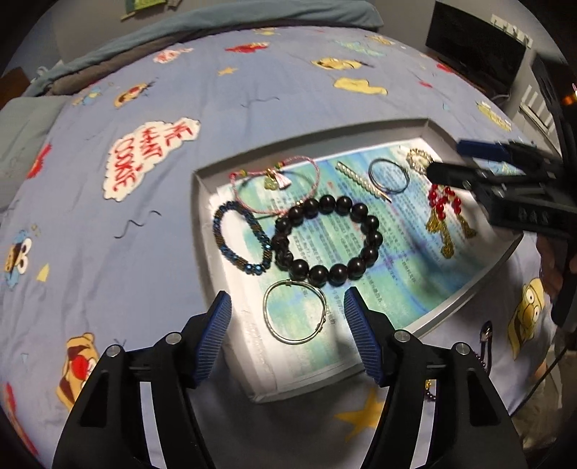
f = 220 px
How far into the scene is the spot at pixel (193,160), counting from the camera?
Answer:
22.5 cm
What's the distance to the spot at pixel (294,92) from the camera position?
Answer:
29.4 cm
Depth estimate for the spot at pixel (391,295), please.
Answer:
15.6 cm
